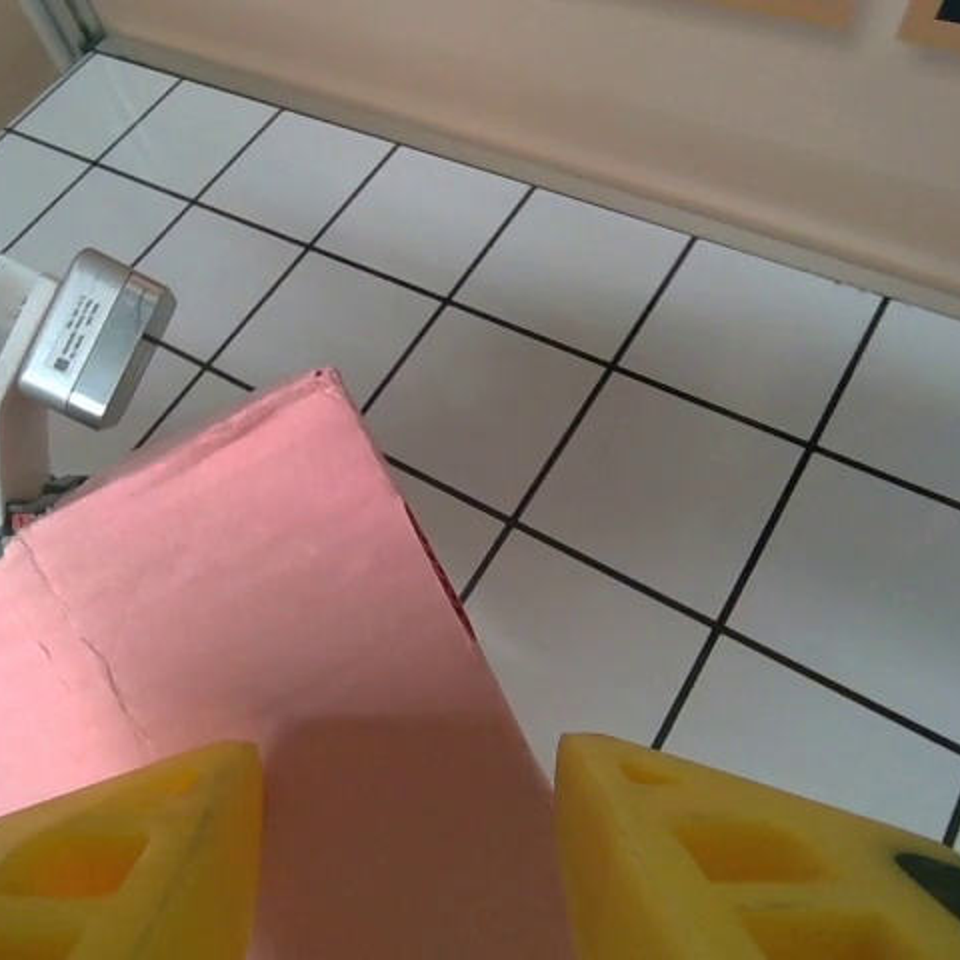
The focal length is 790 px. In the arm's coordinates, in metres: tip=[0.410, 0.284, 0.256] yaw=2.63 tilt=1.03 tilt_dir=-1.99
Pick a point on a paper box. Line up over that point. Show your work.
Paper box: pixel (231, 581)
Where the gripper would land: (407, 781)
Offset right in the picture ≈ -0.017 m
Offset up in the picture ≈ 0.019 m
Picture right, in the arm's axes = (cos(yaw), sin(yaw)) = (cos(2.63), sin(2.63)) = (-0.872, 0.490)
Picture up, in the arm's axes = (-sin(yaw), cos(yaw)) = (-0.490, -0.872)
Move = offset right × picture right + offset up × picture up = -0.017 × (-0.872, 0.490) + 0.019 × (-0.490, -0.872) = (0.006, -0.025) m
New position = tip + move = (0.410, 0.284) + (0.006, -0.025) = (0.416, 0.259) m
Distance to move = √(0.006² + (-0.025)²) = 0.026 m
Lined up already (within 0.02 m)? 0.026 ≥ 0.02, so no
